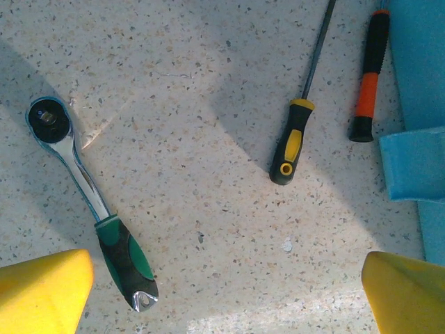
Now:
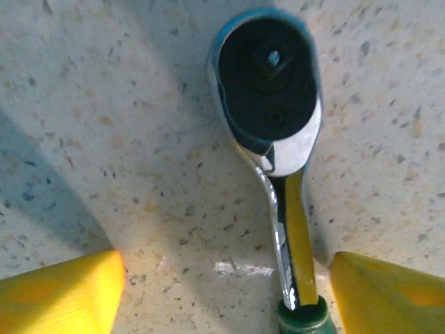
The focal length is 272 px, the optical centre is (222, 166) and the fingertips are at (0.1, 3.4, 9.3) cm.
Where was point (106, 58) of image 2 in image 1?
out of view
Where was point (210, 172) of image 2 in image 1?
[50, 167]
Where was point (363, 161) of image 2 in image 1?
[117, 145]
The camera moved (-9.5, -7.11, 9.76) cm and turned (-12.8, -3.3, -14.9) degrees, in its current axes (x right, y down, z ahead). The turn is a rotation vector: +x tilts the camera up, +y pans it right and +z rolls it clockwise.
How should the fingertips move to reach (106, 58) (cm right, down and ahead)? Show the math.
Match in image 1: out of view, so can't triangulate
Estimated depth ~ 7.7 cm
Right of the camera = (x - centre x) * depth / focal length = (106 - 222) * 7.7 / 272 = -3.3 cm
Down from the camera = (y - centre y) * depth / focal length = (58 - 166) * 7.7 / 272 = -3.1 cm
From the fingertips = (right, down, depth) - fingertips = (-3.3, -3.1, 7.7) - (0.1, 3.4, 9.3) = (-3.4, -6.5, -1.6) cm
Between the fingers? no
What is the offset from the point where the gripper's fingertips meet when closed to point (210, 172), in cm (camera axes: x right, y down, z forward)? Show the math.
Match in image 1: (50, 167)
Lens distortion: small
Corrected for the turn = (50, 167) rotated by (12.8, 3.3, 14.9) degrees = (78, 64)
Parallax in x = 78 - 210 = -132 px
Pixels from centre = 78 - 222 = -144 px
Depth = (focal length * move right - pixels from centre * move ahead) / parallax = (272 * (-9.5) - (-144) * 9.76) / (-132) = (-2584 - (-1405.44)) / (-132) = -1178.56 / (-132) = 8.9 cm
Right of the camera = (x - centre x) * depth / focal length = (210 - 222) * 8.9 / 272 = -0.4 cm
Down from the camera = (y - centre y) * depth / focal length = (172 - 166) * 8.9 / 272 = 0.2 cm
From the fingertips = (right, down, depth) - fingertips = (-0.4, 0.2, 8.9) - (0.1, 3.4, 9.3) = (-0.5, -3.2, -0.4) cm
Between the fingers? no
